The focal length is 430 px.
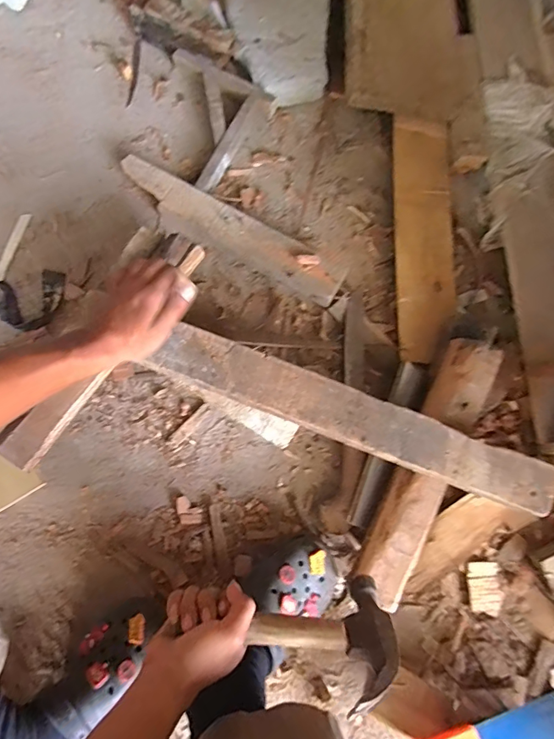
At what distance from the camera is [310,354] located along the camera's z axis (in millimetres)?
681

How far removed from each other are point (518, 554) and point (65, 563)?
63.2 centimetres

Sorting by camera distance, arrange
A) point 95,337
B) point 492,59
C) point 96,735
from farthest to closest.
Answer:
point 492,59 → point 95,337 → point 96,735

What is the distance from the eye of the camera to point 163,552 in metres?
0.587

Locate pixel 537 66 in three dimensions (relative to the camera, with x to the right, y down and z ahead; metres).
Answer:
(0.423, -0.506, 0.791)

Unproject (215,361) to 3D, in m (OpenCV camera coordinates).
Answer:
(-0.081, -0.008, 0.520)

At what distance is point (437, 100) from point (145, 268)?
1.950 ft

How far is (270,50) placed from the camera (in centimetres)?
73.6

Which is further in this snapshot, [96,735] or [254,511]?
[254,511]

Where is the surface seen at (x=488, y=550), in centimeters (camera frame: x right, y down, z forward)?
(28.5, 25.4, 64.3)

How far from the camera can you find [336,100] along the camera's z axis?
788 millimetres

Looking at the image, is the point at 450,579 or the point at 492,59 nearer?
the point at 450,579

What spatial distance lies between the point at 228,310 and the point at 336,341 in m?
0.175

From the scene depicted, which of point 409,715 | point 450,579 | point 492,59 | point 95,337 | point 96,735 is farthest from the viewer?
point 492,59

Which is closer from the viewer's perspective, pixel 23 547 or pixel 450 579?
pixel 23 547

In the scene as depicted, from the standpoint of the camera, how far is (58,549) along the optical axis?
22.41 inches

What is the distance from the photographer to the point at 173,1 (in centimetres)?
73.0

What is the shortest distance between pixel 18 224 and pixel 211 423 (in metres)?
0.450

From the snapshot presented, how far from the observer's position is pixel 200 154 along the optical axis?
0.729 m

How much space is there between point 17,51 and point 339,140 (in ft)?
1.981

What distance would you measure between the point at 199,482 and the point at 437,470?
31.6cm

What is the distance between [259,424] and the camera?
23.84 inches

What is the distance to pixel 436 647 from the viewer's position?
1.982 feet
